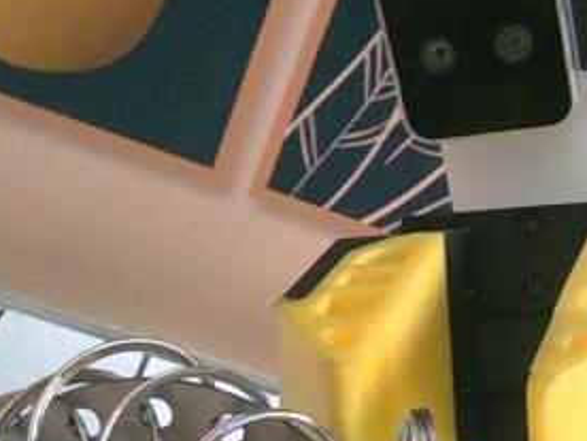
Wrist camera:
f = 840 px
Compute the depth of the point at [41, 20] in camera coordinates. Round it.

24 in

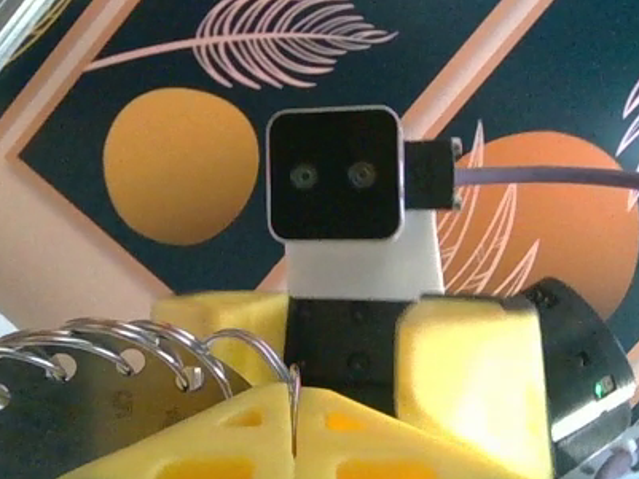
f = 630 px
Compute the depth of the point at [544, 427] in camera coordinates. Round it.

5 in

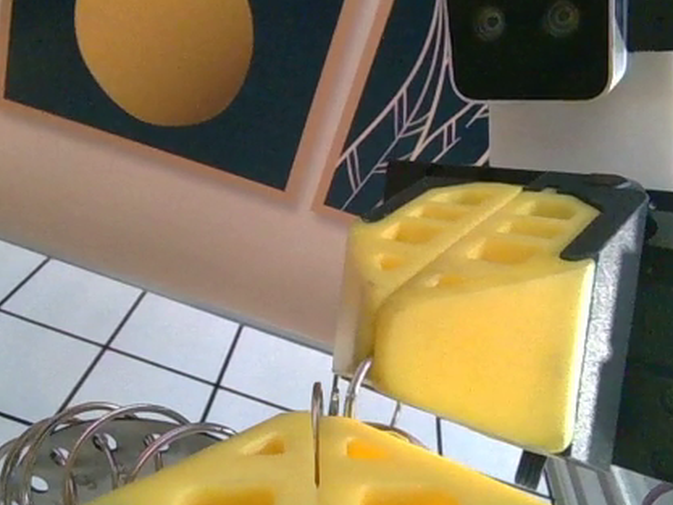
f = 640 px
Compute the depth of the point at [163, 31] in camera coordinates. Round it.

23 in

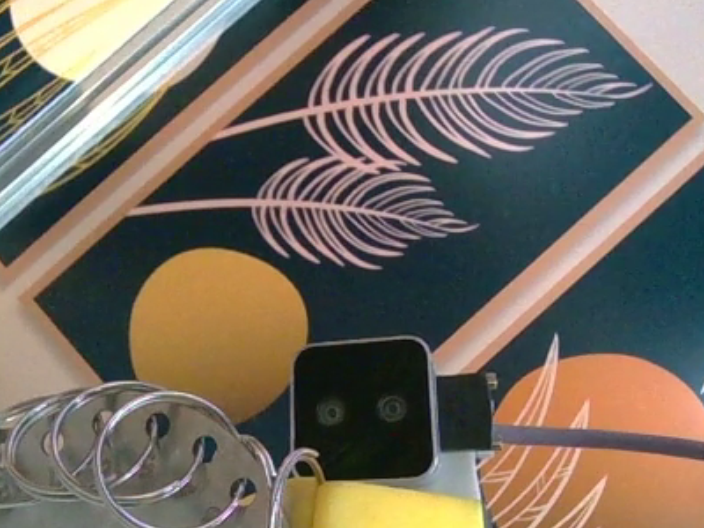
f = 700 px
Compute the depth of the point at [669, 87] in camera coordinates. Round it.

28 in

